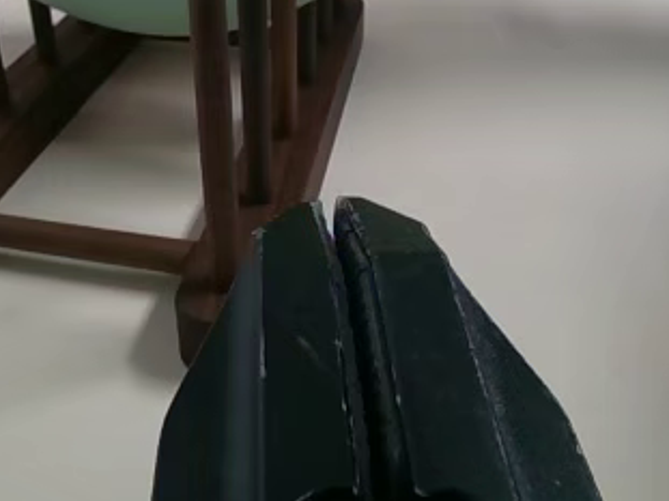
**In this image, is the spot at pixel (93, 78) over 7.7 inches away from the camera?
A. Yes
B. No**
A. Yes

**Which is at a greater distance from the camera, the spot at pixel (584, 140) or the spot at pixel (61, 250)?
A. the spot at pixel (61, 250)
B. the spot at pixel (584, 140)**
B. the spot at pixel (584, 140)

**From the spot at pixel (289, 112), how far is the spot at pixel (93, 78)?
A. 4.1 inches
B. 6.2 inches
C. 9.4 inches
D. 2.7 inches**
A. 4.1 inches

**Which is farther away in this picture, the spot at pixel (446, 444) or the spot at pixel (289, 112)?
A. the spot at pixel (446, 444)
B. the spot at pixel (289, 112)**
B. the spot at pixel (289, 112)

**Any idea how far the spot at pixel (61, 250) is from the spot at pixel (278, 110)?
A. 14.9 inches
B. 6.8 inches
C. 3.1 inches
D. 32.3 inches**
C. 3.1 inches

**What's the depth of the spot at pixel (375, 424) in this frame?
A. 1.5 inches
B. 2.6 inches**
B. 2.6 inches

